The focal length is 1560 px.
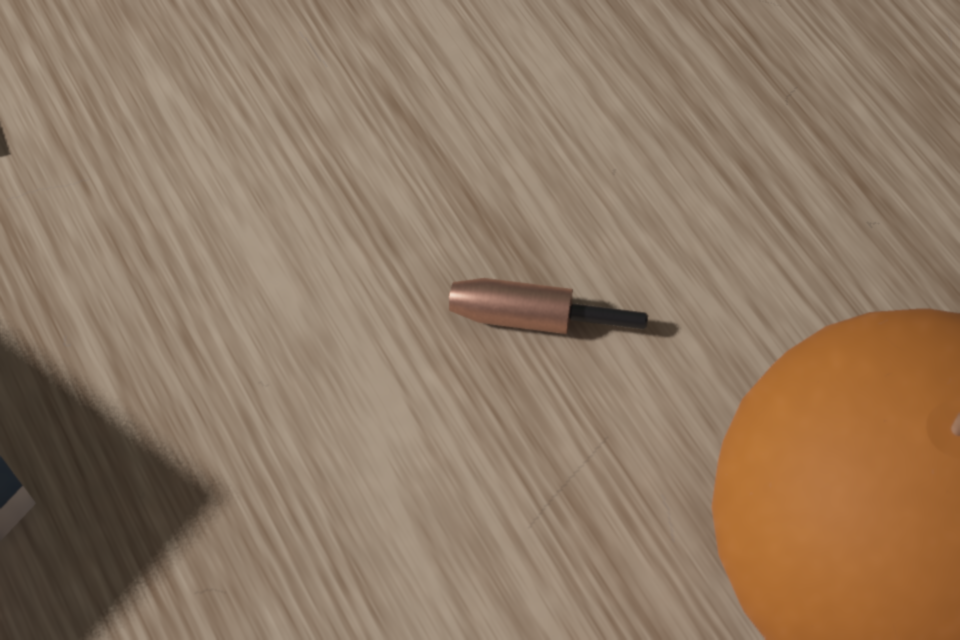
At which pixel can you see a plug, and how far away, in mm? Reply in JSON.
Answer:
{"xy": [532, 306], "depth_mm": 354}

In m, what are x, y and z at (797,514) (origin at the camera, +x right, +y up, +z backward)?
(0.056, -0.034, -0.275)

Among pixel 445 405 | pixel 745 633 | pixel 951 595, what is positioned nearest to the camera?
pixel 951 595

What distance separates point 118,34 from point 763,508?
0.733ft

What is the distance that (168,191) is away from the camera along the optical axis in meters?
0.385

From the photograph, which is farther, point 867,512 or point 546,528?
point 546,528

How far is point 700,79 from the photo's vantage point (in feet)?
1.301

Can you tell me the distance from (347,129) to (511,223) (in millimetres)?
50

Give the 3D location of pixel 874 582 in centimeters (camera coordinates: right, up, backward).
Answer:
(6.8, -4.5, -26.7)

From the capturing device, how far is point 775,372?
297 mm

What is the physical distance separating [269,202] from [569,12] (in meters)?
0.095

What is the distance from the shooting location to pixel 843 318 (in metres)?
0.362

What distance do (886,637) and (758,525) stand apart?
0.029 m

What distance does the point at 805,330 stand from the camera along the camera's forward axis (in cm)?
36.0

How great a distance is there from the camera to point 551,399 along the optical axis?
0.354 metres

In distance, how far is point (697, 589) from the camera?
0.331m

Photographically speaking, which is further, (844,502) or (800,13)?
(800,13)

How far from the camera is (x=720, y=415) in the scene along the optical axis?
1.150 ft
